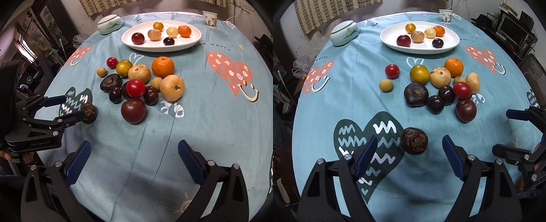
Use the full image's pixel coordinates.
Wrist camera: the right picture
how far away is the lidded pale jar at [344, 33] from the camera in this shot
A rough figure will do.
The depth at the lidded pale jar at [344, 33] is 0.27 m.
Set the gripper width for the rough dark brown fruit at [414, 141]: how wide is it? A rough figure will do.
In reality, the rough dark brown fruit at [414, 141] is 0.04 m wide.
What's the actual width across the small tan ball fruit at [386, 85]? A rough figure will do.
The true width of the small tan ball fruit at [386, 85] is 0.03 m.
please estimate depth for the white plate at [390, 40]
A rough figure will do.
From where the picture was taken, the white plate at [390, 40] is about 0.28 m away.
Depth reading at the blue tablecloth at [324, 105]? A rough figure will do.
From the lens, the blue tablecloth at [324, 105] is about 0.19 m away.
